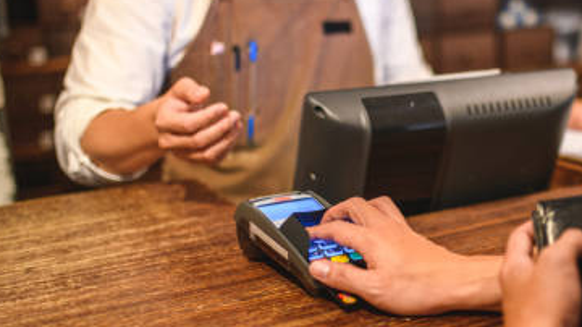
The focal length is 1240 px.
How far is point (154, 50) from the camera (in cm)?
191.0
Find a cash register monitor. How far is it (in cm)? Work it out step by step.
Location: (434, 140)
Edge pixels: (298, 156), (566, 120)
Size in pixels = sqrt((566 - 298)^2 + (156 - 120)^2) = 270 px
True size ≈ 31.0 cm
Depth = focal length * true size / size in pixels = 1240 * 31.0 / 270 = 142.4 cm
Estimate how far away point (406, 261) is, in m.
1.206
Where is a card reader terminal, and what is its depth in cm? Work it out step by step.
Location: (293, 240)
Edge pixels: (244, 201), (362, 301)
Size in pixels = sqrt((362 - 244)^2 + (301 - 201)^2) = 155 px
True size ≈ 16.1 cm
Depth = focal length * true size / size in pixels = 1240 * 16.1 / 155 = 128.8 cm
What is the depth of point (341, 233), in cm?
122.5
